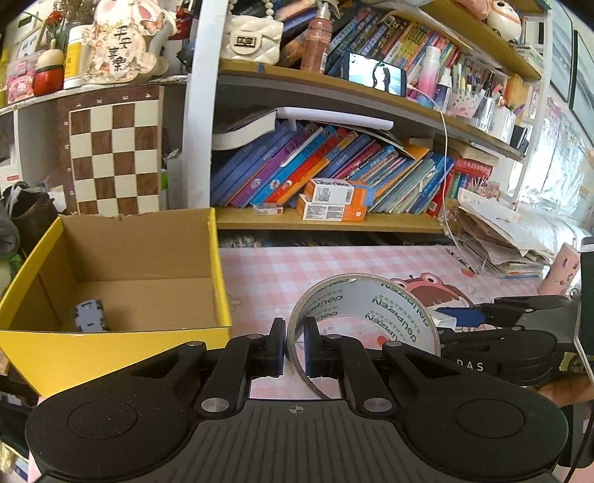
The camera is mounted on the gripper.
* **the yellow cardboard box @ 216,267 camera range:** 25.9 cm.
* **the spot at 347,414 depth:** 5.7 cm.
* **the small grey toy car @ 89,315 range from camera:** 24.7 cm.
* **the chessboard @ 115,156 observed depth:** 27.7 cm.
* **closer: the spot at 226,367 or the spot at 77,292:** The spot at 226,367.
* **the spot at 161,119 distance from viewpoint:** 28.3 cm.
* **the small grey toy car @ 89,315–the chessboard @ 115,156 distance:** 19.7 cm.
